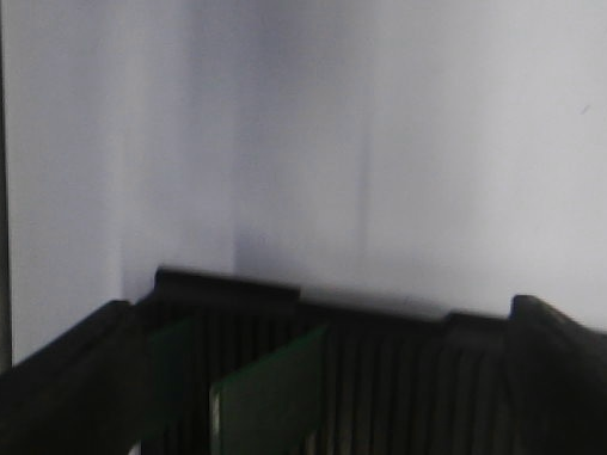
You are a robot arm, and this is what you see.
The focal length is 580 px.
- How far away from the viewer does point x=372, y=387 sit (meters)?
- 0.30 meters
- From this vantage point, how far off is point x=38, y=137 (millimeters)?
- 380 millimeters
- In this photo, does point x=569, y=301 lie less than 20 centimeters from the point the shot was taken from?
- No
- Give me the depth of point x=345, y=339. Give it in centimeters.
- 30 centimeters
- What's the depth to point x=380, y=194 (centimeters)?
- 32 centimeters
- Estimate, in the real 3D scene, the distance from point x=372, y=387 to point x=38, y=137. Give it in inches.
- 10 inches
